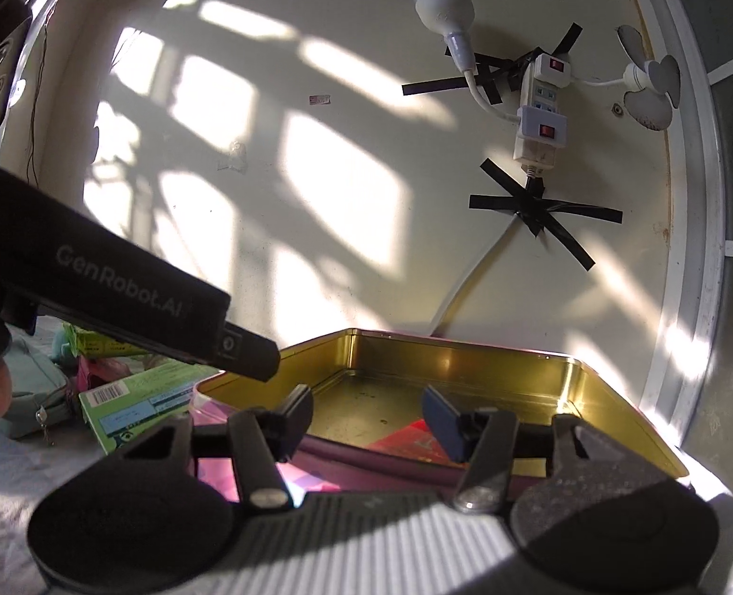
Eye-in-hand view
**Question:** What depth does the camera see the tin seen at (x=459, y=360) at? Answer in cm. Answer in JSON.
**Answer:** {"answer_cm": 42.9}

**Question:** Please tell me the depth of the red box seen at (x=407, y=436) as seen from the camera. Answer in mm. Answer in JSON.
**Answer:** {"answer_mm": 257}

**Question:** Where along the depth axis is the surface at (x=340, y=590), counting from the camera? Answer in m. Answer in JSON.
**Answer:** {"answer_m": 0.035}

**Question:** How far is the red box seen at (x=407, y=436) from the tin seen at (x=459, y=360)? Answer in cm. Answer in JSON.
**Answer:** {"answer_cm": 19.4}

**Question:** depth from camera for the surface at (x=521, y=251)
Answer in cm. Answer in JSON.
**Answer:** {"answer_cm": 43.3}

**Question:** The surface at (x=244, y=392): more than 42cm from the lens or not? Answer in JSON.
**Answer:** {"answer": false}

